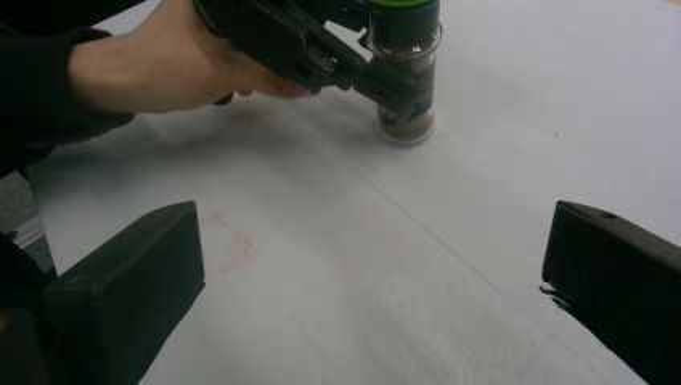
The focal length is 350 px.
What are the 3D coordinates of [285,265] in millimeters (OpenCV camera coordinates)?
(-34, 45, 214)

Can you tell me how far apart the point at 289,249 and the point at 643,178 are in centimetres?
22.1

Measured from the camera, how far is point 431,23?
0.177 m

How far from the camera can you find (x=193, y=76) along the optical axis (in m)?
0.195

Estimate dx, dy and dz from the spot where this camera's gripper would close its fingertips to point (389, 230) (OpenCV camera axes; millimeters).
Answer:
(22, 17, 105)

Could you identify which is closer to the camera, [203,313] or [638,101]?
[203,313]

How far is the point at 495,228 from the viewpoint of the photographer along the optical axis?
0.680ft

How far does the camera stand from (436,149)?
0.806 ft

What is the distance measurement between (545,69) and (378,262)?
20.6cm

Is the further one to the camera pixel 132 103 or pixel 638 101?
pixel 638 101

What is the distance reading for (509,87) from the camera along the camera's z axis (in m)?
0.268

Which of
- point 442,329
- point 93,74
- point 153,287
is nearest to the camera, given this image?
point 153,287

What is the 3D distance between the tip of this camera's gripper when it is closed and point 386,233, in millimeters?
108

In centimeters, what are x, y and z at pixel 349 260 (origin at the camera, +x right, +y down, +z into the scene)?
(0.6, 4.1, 21.0)

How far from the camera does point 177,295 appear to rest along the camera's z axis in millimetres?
77

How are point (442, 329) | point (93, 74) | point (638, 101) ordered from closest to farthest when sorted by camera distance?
point (442, 329) → point (93, 74) → point (638, 101)

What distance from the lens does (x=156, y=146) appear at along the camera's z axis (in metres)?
0.289

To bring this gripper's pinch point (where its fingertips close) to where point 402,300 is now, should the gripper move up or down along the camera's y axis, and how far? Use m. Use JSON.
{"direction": "down", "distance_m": 0.054}

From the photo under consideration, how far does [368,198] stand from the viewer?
232 mm

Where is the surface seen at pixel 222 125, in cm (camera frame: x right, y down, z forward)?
(-9.8, -5.5, 29.1)

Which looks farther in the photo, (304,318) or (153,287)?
(304,318)

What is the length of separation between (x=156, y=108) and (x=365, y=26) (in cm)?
14.1

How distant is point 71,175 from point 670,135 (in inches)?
17.29

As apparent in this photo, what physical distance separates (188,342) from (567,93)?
1.003 ft

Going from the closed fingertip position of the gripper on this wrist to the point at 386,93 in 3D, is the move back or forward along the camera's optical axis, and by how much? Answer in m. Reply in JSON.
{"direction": "forward", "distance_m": 0.085}

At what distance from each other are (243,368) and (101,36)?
216 mm

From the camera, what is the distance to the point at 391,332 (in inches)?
7.26
